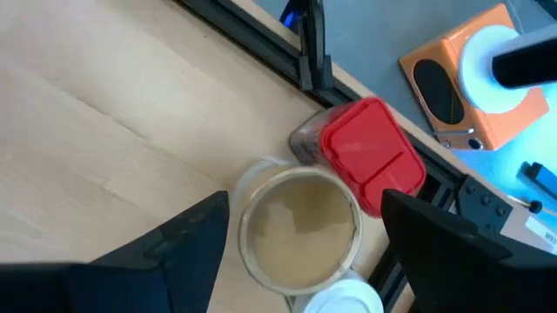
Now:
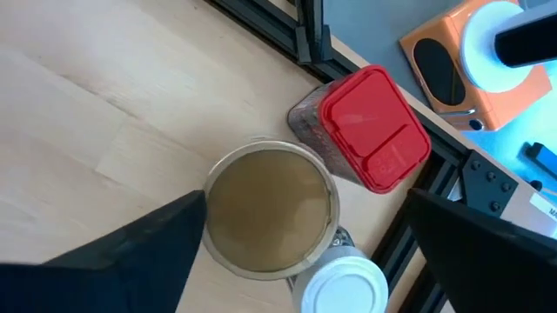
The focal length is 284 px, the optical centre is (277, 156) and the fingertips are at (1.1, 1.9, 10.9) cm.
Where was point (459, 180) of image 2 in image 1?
[454, 203]
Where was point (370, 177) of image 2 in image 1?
[367, 202]
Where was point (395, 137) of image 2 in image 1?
[391, 164]
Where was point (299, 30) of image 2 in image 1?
[303, 60]
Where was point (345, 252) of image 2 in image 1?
[343, 275]
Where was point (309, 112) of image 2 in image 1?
[310, 138]
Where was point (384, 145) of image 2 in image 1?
[381, 172]
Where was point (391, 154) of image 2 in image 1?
[387, 180]
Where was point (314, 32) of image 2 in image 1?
[316, 62]
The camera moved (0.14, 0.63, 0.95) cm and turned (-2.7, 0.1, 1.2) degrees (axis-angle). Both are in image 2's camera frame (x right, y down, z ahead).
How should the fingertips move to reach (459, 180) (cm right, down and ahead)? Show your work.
In image 1: (454, 203)
Lens distortion: small
Corrected for the turn = (454, 203) rotated by (2.7, -0.1, -1.2) degrees = (453, 186)
Parallax in x = 453 − 459 = -6 px, too small to triangulate
Depth ≈ 24.4 cm
Right of the camera ≈ 15.8 cm
Down from the camera ≈ 2.1 cm
Offset = (right, down, depth) − fingertips = (15.8, 2.1, 24.4) − (1.1, 1.9, 10.9) = (14.7, 0.2, 13.5) cm
Between the fingers? no
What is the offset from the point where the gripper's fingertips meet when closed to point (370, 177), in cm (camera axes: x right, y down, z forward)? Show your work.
In image 1: (367, 202)
Lens distortion: small
Corrected for the turn = (367, 202) rotated by (2.7, -0.1, -1.2) degrees = (367, 186)
Parallax in y = 186 − 177 = 9 px, too small to triangulate
Depth ≈ 15.9 cm
Right of the camera = (x − centre x) × depth ÷ focal length = (370 − 277) × 15.9 ÷ 284 = 5.2 cm
Down from the camera = (y − centre y) × depth ÷ focal length = (177 − 156) × 15.9 ÷ 284 = 1.2 cm
Offset = (right, down, depth) − fingertips = (5.2, 1.2, 15.9) − (1.1, 1.9, 10.9) = (4.1, -0.7, 5.0) cm
Between the fingers? no
